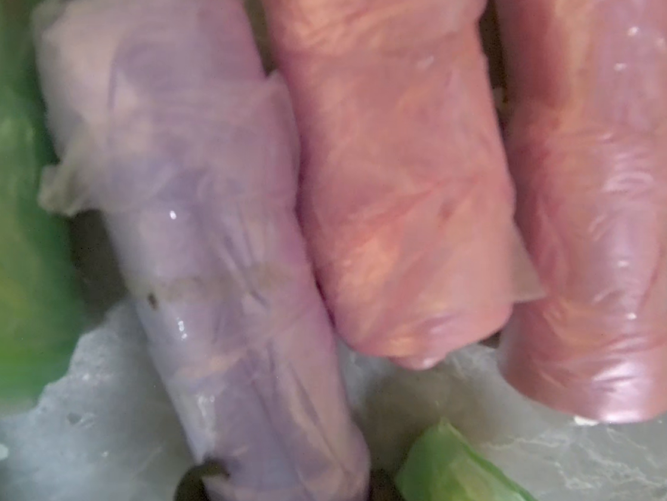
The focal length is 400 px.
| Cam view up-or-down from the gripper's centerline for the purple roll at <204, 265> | Up |
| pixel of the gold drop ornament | No gold drop ornament in this image |
